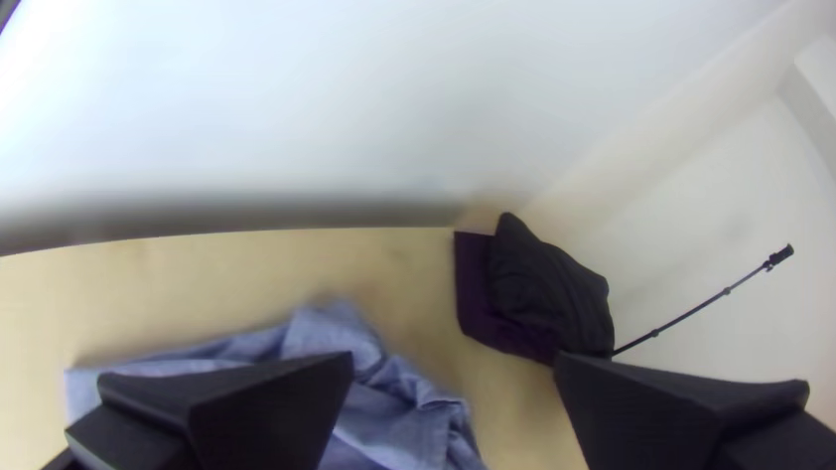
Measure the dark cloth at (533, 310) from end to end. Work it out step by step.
Real span ≈ 20.6 cm
Opposite edges: (523, 224), (540, 362)
Apparent span = √((540 − 523)² + (362 − 224)²) = 139 px
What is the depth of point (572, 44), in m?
0.41
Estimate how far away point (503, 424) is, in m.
0.40
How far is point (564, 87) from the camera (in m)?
0.51
